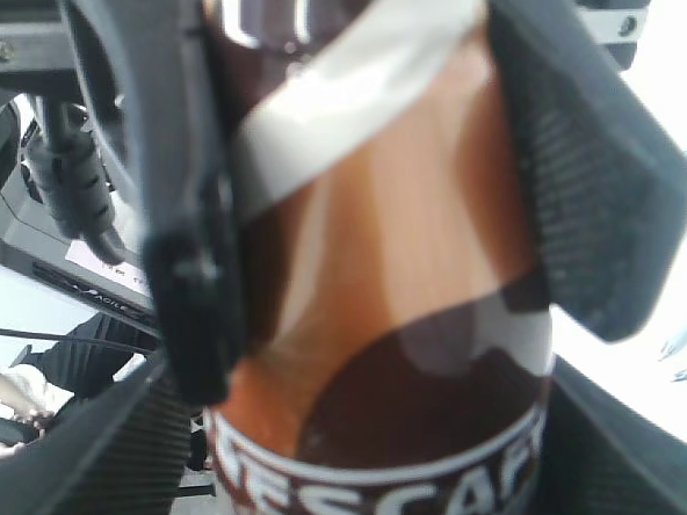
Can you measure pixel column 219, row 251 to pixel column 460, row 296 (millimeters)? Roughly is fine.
31 mm
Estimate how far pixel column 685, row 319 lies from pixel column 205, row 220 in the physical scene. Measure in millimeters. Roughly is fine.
441 mm
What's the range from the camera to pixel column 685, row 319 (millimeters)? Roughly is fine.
414 mm
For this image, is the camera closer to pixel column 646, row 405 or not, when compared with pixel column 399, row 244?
no
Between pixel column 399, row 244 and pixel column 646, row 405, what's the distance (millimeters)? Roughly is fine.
410 mm
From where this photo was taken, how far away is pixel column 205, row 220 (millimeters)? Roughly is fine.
63 mm
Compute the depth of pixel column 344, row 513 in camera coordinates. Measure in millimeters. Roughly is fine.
82 mm
